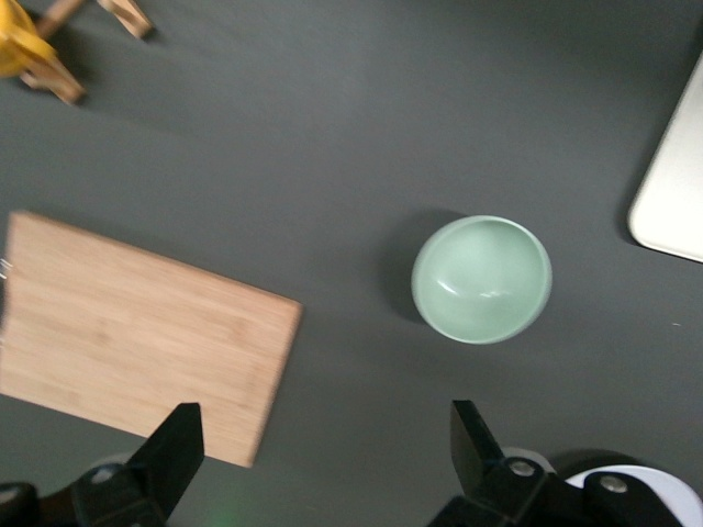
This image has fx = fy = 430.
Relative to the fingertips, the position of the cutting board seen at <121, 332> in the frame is higher.
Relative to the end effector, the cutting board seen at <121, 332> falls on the left.
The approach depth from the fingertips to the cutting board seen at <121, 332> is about 336 millimeters.
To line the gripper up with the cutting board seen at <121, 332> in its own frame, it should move 268 millimeters left and 43 millimeters down.
